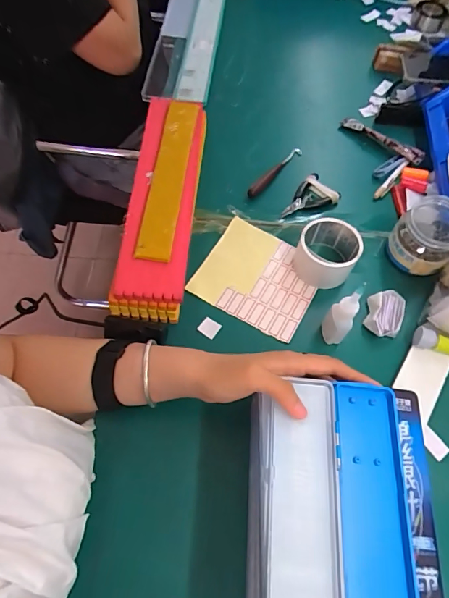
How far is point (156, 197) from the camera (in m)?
0.52
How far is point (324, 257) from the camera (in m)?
0.50
